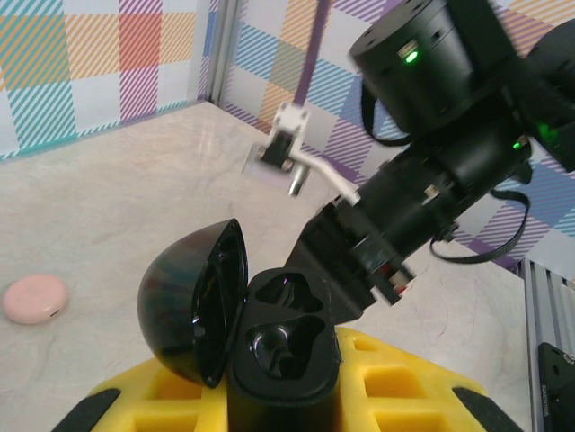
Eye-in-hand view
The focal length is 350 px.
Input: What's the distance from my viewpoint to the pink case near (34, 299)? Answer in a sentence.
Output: The z-distance from the camera to the pink case near (34, 299) is 32.2cm.
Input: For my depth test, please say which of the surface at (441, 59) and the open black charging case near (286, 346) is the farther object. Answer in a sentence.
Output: Comparing how far the surface at (441, 59) and the open black charging case near (286, 346) are from the camera, the farther is the surface at (441, 59).
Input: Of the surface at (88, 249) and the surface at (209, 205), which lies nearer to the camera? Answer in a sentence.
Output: Comparing the surface at (88, 249) and the surface at (209, 205), the smaller distance from the camera belongs to the surface at (88, 249).
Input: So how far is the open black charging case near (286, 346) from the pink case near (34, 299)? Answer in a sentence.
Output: The Euclidean distance from the open black charging case near (286, 346) to the pink case near (34, 299) measures 34.4cm.
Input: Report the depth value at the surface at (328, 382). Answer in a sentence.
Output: In camera coordinates, the surface at (328, 382) has a depth of 5.9cm.
